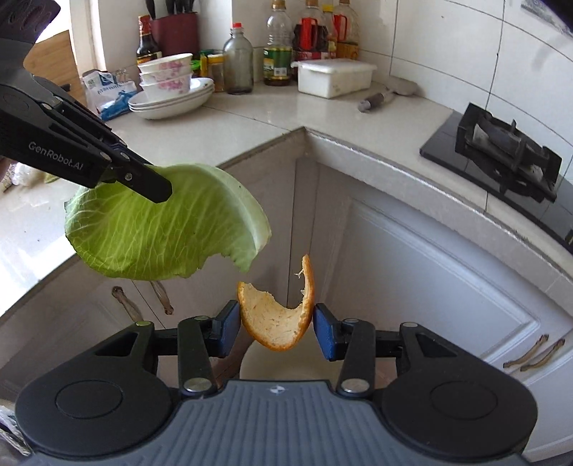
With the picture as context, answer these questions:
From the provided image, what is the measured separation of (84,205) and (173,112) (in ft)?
1.141

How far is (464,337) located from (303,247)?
0.445 m

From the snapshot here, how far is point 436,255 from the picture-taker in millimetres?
401

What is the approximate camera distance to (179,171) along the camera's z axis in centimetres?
16.8

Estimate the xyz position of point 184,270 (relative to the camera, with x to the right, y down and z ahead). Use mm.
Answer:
(-75, 19, 204)

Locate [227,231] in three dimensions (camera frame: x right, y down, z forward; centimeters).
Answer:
(-3.5, -1.0, 18.1)

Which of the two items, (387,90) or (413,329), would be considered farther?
(387,90)

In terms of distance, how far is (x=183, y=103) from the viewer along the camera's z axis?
0.409 m

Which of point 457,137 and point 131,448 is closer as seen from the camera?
point 131,448

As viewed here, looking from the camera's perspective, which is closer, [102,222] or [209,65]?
[102,222]

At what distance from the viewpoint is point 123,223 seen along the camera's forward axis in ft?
0.558

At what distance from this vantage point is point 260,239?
15.9 centimetres

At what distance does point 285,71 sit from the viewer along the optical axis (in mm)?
561

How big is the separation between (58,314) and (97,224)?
0.503 ft

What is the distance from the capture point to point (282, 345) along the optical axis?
0.431 feet

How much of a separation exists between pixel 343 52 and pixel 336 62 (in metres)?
0.179

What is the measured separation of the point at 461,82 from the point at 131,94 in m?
0.893

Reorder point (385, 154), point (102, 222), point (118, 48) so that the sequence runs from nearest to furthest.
point (102, 222) < point (385, 154) < point (118, 48)

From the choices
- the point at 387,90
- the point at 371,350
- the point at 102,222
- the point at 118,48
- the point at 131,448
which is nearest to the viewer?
the point at 131,448

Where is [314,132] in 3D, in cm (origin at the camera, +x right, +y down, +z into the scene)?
(5.7, -17.8, 38.7)

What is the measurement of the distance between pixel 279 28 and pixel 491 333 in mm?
809

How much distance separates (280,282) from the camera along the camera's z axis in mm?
792

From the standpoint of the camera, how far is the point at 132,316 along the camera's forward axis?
14.77 inches
